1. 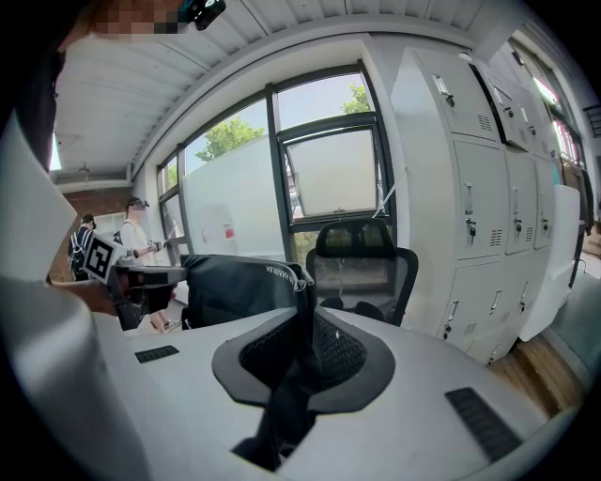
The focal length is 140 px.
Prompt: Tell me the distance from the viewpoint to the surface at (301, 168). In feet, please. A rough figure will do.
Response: 4 ft

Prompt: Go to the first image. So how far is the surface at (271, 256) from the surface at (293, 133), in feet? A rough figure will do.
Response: 4 ft

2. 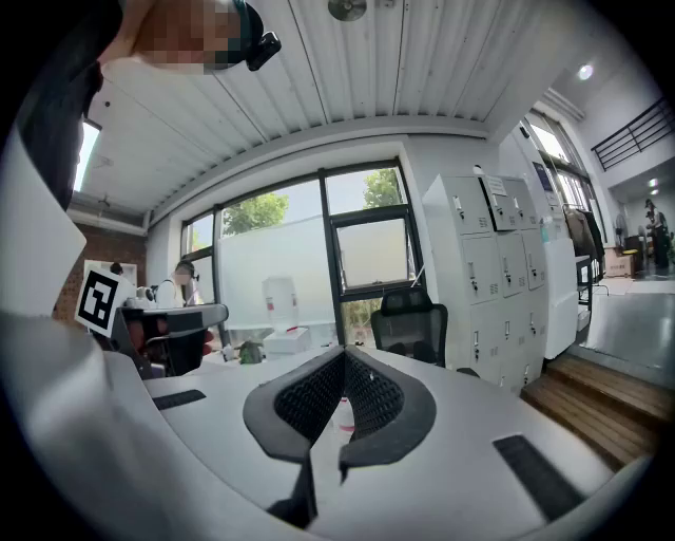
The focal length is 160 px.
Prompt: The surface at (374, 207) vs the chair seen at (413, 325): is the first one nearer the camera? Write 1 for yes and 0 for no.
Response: 0

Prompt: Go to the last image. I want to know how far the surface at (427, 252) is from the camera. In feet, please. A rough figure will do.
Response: 5 ft

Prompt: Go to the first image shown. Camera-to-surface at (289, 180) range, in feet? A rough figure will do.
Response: 4 ft

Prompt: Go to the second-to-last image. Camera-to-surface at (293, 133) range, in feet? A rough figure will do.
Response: 4 ft

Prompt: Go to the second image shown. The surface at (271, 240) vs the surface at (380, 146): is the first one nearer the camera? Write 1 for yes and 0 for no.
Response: 0

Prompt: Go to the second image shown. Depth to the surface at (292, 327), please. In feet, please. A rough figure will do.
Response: 4 ft

